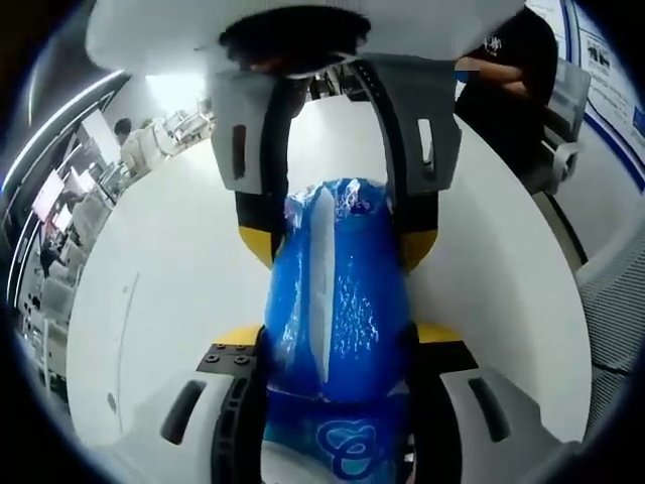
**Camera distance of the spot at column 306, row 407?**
7.4 cm.

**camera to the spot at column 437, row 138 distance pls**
7.0 cm.

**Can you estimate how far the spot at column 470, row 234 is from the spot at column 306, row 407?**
18.0 cm.

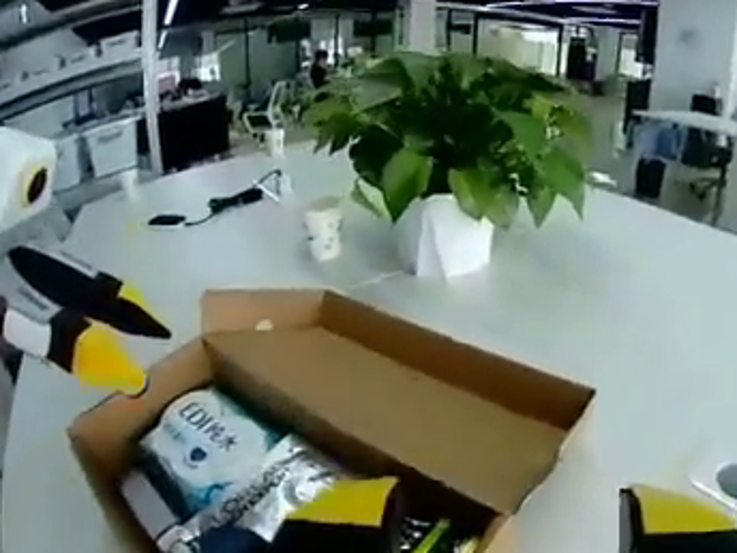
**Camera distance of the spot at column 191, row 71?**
555.6 cm.

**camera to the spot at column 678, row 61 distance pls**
387.5 cm.

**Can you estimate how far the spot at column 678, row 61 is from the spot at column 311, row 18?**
499.3 cm.

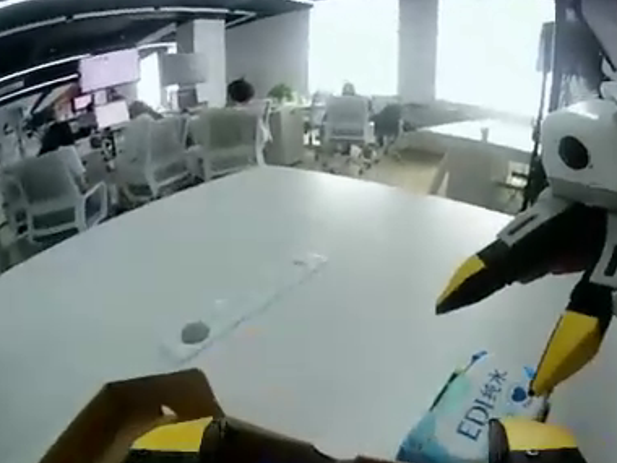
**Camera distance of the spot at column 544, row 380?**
12.3 cm.

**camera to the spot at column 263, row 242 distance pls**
63.7 cm.

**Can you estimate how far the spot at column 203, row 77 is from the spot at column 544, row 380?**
398.3 cm.

